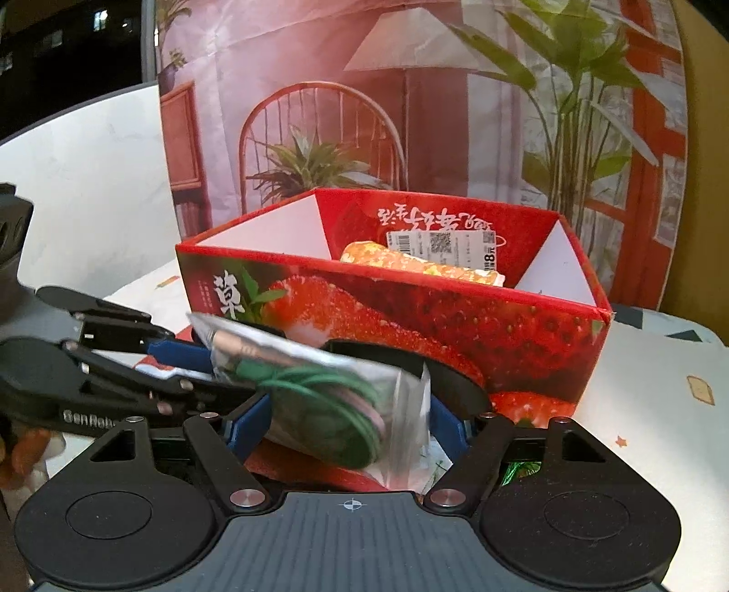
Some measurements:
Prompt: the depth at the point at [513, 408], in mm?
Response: 179

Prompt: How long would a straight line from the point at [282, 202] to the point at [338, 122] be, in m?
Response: 0.334

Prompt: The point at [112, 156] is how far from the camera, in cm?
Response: 88.6

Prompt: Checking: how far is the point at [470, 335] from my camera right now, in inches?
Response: 6.7

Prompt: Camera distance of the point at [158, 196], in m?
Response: 1.044

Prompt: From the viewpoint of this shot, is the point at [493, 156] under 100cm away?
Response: Yes

